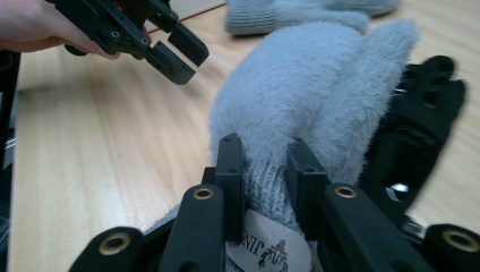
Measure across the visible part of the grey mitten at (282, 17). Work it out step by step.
True size ≈ 16.5 cm
Endpoints: (226, 17), (368, 17)
Apparent size = 368 − 226 = 142 px
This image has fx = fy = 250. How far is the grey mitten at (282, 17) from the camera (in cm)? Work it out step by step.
Depth = focal length × true size ÷ apparent size = 250 × 16.5 ÷ 142 = 29.0 cm
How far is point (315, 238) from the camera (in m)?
0.075
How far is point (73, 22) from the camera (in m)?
0.188
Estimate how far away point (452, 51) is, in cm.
26.1
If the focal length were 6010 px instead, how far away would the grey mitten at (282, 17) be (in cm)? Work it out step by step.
Depth = focal length × true size ÷ apparent size = 6010 × 16.5 ÷ 142 = 698.3 cm
